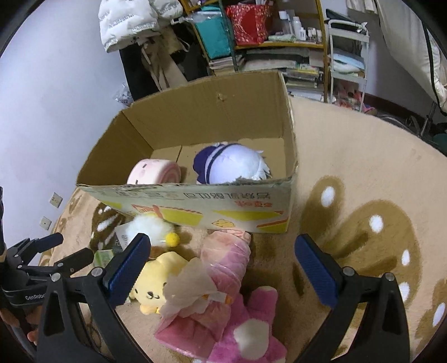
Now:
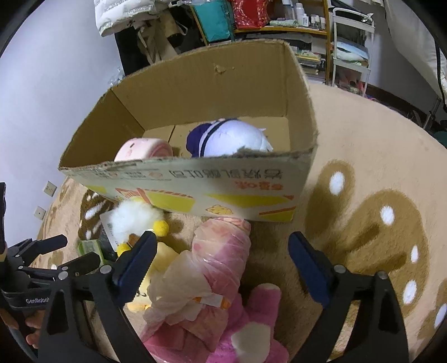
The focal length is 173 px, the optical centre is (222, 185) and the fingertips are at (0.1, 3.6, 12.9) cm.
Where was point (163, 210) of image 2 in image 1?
[173, 223]
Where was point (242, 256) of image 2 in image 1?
[243, 262]
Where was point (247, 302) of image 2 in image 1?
[248, 302]
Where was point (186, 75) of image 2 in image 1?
[192, 102]
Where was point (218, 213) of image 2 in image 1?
[222, 226]
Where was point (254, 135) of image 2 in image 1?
[253, 159]
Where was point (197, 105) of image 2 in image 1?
[202, 129]
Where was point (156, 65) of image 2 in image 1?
[164, 92]
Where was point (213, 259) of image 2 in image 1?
[218, 264]
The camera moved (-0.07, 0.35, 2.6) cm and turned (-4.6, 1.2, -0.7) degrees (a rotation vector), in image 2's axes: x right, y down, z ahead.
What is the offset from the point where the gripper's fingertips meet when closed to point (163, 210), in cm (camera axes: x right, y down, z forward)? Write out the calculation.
Same point in image 1: (173, 223)
Lens distortion: small
With the camera's turn undone = (173, 223) rotated by (4.6, -1.2, 0.7) degrees = (169, 208)
Parallax in x = 169 - 163 = 6 px, too small to triangulate
Depth by eye ≈ 18.4 cm
Right of the camera ≈ -6.7 cm
Down from the camera ≈ 2.8 cm
Offset = (right, down, depth) - fingertips = (-6.7, 2.8, 18.4) - (0.1, 3.6, 12.9) = (-6.8, -0.8, 5.5) cm
Would closing now pinch that exact spot? no
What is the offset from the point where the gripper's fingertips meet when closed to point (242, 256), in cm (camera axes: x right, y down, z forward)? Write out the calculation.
Same point in image 1: (243, 262)
Lens distortion: too large to triangulate
Depth by eye ≈ 12.1 cm
Right of the camera ≈ 1.5 cm
Down from the camera ≈ 5.3 cm
Offset = (right, down, depth) - fingertips = (1.5, 5.3, 12.1) - (0.1, 3.6, 12.9) = (1.4, 1.7, -0.8) cm
Would closing now pinch that exact spot? maybe
